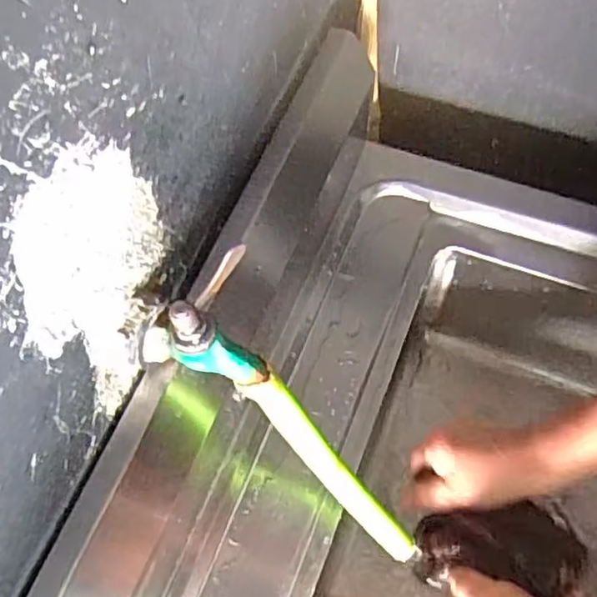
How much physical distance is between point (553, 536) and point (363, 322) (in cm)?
19.8

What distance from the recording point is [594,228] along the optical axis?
0.519 m

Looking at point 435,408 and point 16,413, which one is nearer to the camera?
point 16,413

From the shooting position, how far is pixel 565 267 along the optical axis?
510 mm

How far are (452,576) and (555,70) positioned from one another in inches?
16.62

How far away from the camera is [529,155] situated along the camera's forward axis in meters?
0.623

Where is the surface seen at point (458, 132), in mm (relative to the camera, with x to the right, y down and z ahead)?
(160, -166, 629)

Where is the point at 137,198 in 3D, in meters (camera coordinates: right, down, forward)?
(-0.076, -0.048, 0.300)

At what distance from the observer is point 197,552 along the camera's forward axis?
1.377ft

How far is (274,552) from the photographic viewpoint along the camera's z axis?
0.421 metres

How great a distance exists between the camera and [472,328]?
2.119ft

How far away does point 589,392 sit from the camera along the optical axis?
25.16 inches

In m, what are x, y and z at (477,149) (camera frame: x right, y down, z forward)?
(0.181, -0.150, 0.637)

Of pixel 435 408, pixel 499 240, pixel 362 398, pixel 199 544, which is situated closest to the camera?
pixel 199 544

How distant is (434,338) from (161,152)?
0.436 m

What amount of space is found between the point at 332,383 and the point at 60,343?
0.789 feet

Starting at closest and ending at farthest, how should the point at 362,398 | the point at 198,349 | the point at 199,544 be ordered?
the point at 198,349, the point at 199,544, the point at 362,398

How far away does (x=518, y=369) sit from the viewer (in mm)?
654

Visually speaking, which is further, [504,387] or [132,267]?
[504,387]

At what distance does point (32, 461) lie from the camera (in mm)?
282

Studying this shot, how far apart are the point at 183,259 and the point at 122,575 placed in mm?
308

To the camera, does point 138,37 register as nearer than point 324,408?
Yes

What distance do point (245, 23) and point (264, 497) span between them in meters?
0.302
